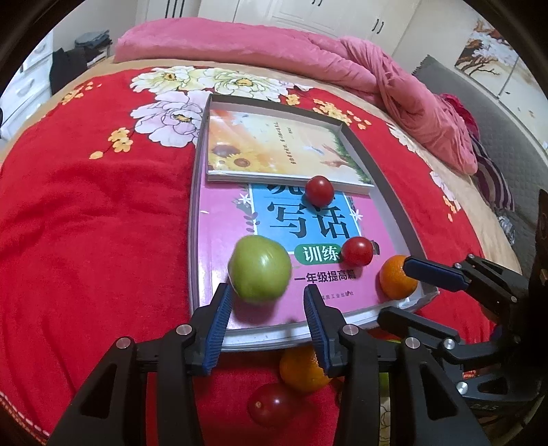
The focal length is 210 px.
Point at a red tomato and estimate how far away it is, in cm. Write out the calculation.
Pixel: (318, 189)
Edge pixels: (309, 179), (329, 203)
Size in pixels = sqrt((329 - 309)^2 + (203 - 179)^2) = 31 px
Real size ≈ 3.0 cm
Depth = focal length * real size / size in pixels = 210 * 3.0 / 31 = 20.3 cm
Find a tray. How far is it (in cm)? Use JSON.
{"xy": [278, 326], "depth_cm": 13.8}
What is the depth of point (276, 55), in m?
0.457
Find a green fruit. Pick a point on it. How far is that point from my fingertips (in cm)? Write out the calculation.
Where the fingertips would meet: at (269, 290), depth ≈ 13.1 cm
Green fruit: at (259, 263), depth ≈ 11.8 cm
Forward = object depth - fingertip depth = 11.8 - 13.1 = -1.3 cm
Right of the fingertips ≈ -0.5 cm
Down from the fingertips ≈ -1.9 cm
Distance = sqrt(forward^2 + right^2 + down^2) = sqrt((-1.3)^2 + (-0.5)^2 + (-1.9)^2) = 2.4 cm
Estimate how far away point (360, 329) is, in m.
0.075
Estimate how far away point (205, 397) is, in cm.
10.1
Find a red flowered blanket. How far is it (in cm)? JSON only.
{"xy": [96, 182], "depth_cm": 15.0}
